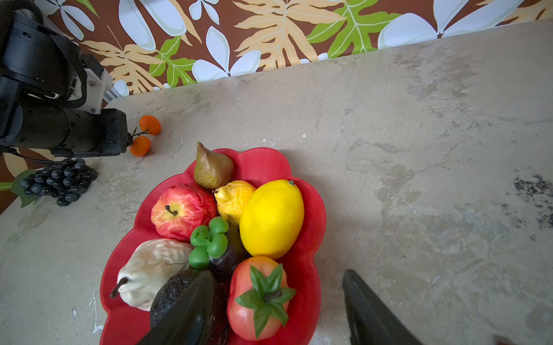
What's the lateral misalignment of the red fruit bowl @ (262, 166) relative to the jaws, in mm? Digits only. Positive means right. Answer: -16
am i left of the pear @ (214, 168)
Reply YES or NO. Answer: NO
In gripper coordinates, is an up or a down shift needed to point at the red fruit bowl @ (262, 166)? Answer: down
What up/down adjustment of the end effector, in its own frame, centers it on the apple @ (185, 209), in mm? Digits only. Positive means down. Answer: 46
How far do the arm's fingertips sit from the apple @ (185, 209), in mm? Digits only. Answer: 161
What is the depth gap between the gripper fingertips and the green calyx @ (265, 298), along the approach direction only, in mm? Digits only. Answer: 32
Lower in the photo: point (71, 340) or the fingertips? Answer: point (71, 340)
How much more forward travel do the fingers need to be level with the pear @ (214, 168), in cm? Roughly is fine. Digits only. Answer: 16
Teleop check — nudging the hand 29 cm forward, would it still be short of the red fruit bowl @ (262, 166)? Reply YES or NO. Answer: NO
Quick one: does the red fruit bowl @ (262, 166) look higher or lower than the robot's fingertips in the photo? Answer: higher
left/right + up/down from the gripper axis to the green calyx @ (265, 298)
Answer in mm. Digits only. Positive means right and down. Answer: -7, 64
